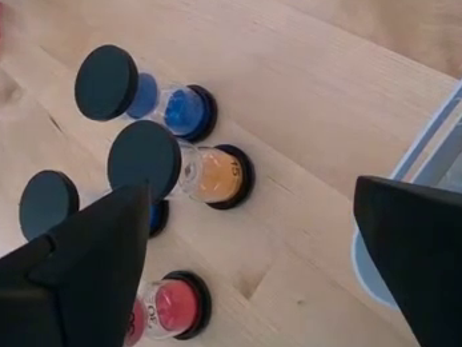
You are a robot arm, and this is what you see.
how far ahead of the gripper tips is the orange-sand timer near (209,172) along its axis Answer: 0.149 m forward.
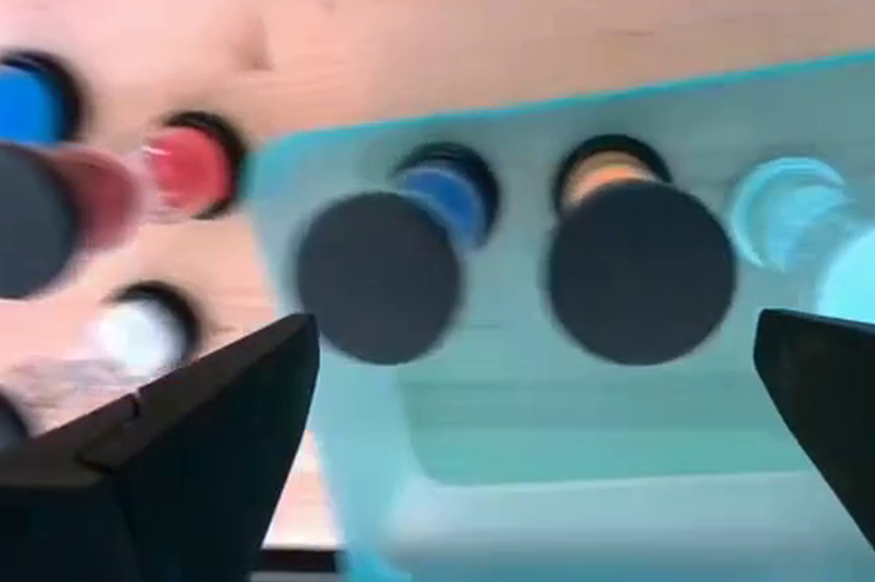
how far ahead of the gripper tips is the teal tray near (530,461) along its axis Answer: 0.135 m forward.
